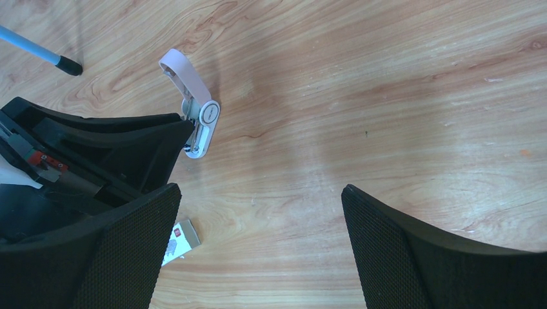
### Is point [256, 23] more than 100 mm from where the picture was taken? (yes/no)
yes

### For point [239, 165] and point [83, 270], how much farther from the camera is the first, in millimetres? Digits only.
196

### Which of point [204, 176] or point [105, 240] is the shorter distance from the camera?
point [105, 240]

### depth of point [75, 73]
(Unit: millimetres) Digits only.
380

### Point [204, 176] and point [105, 240]: distance, in millimetres? Digits only.
209

### Compute the norm of the vector from point [256, 23] to point [131, 260]. (Unit: millimetres) Digits only.
223

### What is the depth value of point [131, 260], in millimetres? Digits only.
99

